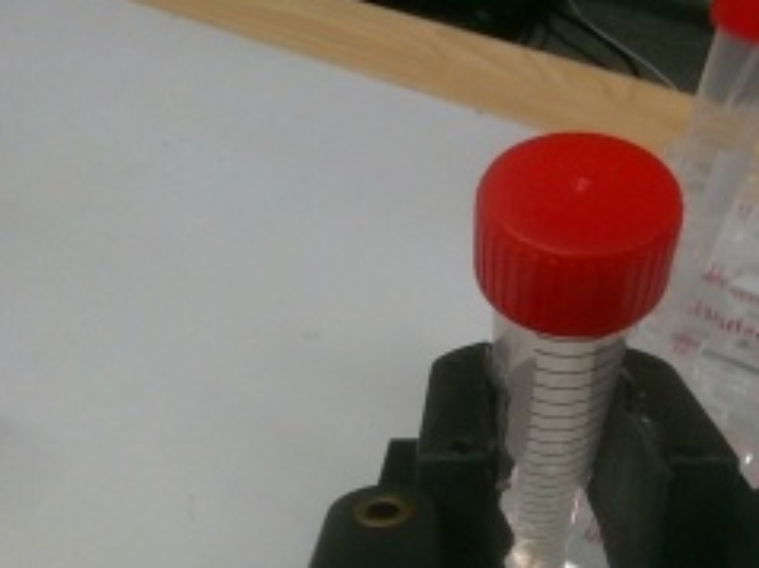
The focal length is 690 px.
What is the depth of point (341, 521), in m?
0.068
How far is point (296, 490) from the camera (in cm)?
20.5
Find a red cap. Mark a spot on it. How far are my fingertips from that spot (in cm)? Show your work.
Where the fingertips would meet: pixel (532, 407), depth: about 11.2 cm
Red cap: pixel (579, 195), depth: about 5.6 cm
Ahead = object depth - fingertip depth = 5.6 - 11.2 = -5.6 cm
Right of the fingertips: about -0.1 cm
Down from the fingertips: about -2.1 cm
Straight-line distance = sqrt(ahead^2 + right^2 + down^2) = sqrt((-5.6)^2 + (-0.1)^2 + (-2.1)^2) = 6.0 cm
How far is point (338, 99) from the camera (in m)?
0.331
